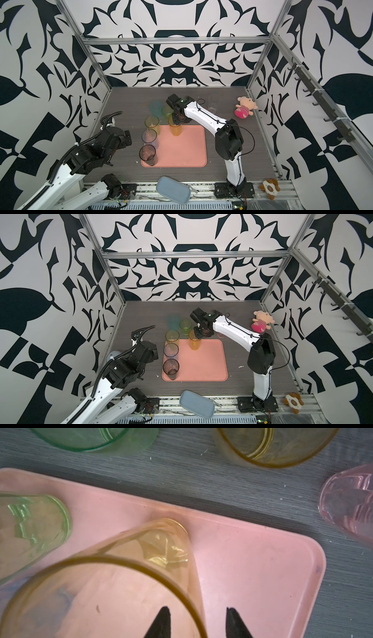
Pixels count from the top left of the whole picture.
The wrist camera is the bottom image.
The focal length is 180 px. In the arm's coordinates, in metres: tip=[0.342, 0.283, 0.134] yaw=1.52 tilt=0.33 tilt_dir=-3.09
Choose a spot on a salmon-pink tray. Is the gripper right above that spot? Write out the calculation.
Salmon-pink tray: at (258, 574)
Where the gripper would land: (200, 545)
Error right in the picture: about 0.071 m
Error up in the picture: about -0.035 m
Picture right, in the arm's axes = (cos(yaw), sin(yaw)) = (cos(1.52), sin(1.52)) = (0.051, 0.999)
Picture up, in the arm's axes = (-sin(yaw), cos(yaw)) = (-0.999, 0.051)
Move = error right * picture right + error up * picture up = 0.071 * (0.051, 0.999) + (-0.035) * (-0.999, 0.051) = (0.039, 0.069) m
New position = tip + move = (0.342, 0.283) + (0.039, 0.069) = (0.381, 0.352) m
Distance to move = sqrt(0.039^2 + 0.069^2) = 0.079 m
Lined up (within 0.02 m)? 0.079 >= 0.02, so no
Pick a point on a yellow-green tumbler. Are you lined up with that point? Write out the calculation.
Yellow-green tumbler: at (9, 530)
Where the gripper would land: (200, 545)
Error right in the picture: about -0.140 m
Error up in the picture: about 0.034 m
Picture right, in the arm's axes = (cos(yaw), sin(yaw)) = (cos(1.52), sin(1.52)) = (0.051, 0.999)
Picture up, in the arm's axes = (-sin(yaw), cos(yaw)) = (-0.999, 0.051)
Move = error right * picture right + error up * picture up = -0.140 * (0.051, 0.999) + 0.034 * (-0.999, 0.051) = (-0.041, -0.138) m
New position = tip + move = (0.342, 0.283) + (-0.041, -0.138) = (0.301, 0.145) m
Distance to move = sqrt((-0.041)^2 + (-0.138)^2) = 0.144 m
Lined up (within 0.02 m)? 0.144 >= 0.02, so no
